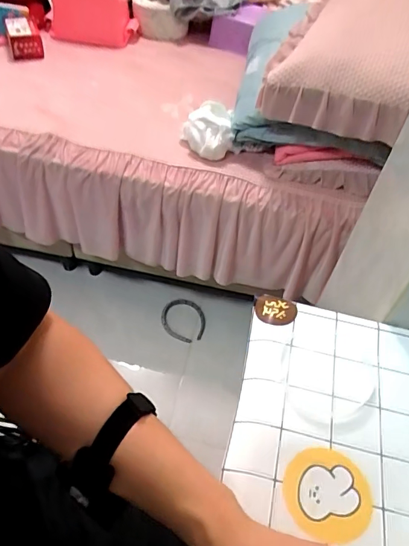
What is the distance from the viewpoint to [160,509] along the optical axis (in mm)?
334

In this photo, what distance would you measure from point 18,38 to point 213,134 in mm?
699

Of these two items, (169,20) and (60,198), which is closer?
(60,198)

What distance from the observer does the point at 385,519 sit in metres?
0.39

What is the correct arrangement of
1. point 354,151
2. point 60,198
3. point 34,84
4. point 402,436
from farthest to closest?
point 34,84 > point 60,198 > point 354,151 > point 402,436

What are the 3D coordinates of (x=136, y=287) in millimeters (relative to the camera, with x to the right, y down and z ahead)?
(-224, 49, 1442)

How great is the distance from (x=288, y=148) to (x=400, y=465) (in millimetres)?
814

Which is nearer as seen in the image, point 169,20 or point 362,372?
point 362,372

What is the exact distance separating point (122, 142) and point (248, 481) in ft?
3.81

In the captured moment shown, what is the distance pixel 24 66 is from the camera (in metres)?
1.32

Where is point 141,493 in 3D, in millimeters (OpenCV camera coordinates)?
(-49, 171, 340)

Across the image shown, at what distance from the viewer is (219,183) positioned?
3.501 ft

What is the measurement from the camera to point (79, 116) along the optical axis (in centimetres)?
137.3

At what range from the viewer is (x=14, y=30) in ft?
4.23

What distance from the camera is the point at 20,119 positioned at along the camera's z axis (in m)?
1.31

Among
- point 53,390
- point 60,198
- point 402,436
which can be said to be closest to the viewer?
point 53,390

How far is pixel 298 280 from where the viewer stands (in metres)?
1.20

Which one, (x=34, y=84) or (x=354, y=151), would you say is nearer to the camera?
(x=354, y=151)

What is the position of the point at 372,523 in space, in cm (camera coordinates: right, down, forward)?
(14.7, 21.9, 38.2)

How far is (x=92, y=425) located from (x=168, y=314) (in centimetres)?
100.2

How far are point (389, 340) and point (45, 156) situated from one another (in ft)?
2.90

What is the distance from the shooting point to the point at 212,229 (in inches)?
43.50

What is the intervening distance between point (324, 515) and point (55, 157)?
3.108 ft
